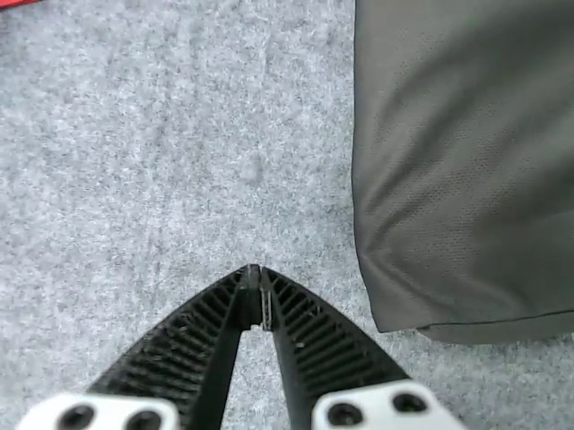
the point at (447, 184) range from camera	18.4 cm
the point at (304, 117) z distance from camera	18.9 cm
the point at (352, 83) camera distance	18.7 cm
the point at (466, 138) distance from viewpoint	18.2 cm
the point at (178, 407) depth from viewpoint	7.6 cm
